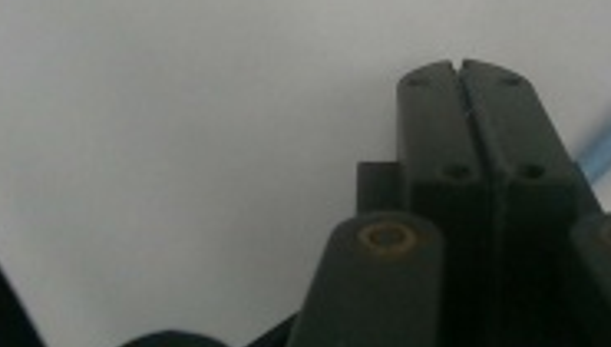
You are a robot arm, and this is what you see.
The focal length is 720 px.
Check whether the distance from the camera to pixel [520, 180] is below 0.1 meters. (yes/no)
Yes.
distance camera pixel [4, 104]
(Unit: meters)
0.138 meters.
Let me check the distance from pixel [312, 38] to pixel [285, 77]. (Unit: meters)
0.008 meters.
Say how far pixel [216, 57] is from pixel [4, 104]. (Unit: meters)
0.042 meters.
